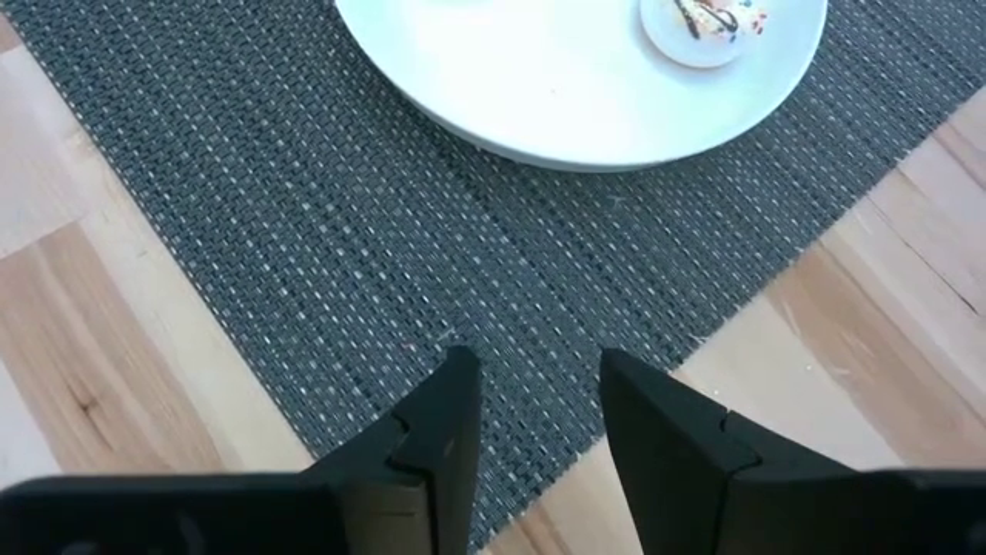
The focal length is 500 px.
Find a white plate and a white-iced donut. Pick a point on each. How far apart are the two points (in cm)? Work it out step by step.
White plate: at (543, 77), depth ≈ 19.7 cm
White-iced donut: at (703, 31), depth ≈ 18.7 cm
Gap in the image plane ≈ 6.1 cm
Depth gap = 19.7 - 18.7 = 1.0 cm
Distance = sqrt(gap in the image plane^2 + depth gap^2) = sqrt(6.1^2 + 1.0^2) = 6.2 cm
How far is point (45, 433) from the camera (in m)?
0.153
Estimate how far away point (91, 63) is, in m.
0.185
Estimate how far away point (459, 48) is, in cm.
19.6
